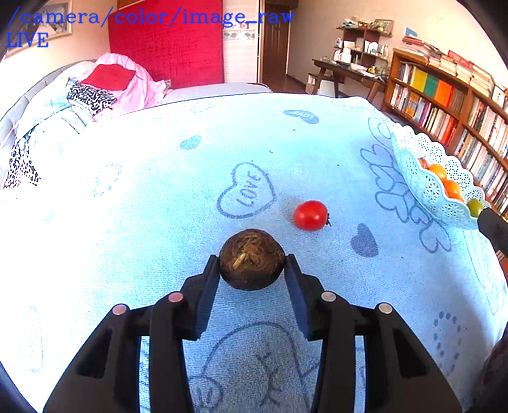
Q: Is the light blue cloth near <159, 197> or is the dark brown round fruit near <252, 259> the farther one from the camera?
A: the light blue cloth
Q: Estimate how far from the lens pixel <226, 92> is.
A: 1.542 meters
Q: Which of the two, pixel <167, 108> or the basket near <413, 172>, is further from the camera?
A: pixel <167, 108>
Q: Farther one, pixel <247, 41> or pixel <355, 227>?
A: pixel <247, 41>
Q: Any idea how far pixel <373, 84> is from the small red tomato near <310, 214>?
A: 1.790 meters
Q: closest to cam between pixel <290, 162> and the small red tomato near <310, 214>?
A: the small red tomato near <310, 214>
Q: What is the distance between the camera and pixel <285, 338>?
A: 0.110 meters
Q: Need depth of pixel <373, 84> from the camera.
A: 1.176 meters
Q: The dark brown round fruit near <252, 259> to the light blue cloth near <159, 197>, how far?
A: 0.132 meters
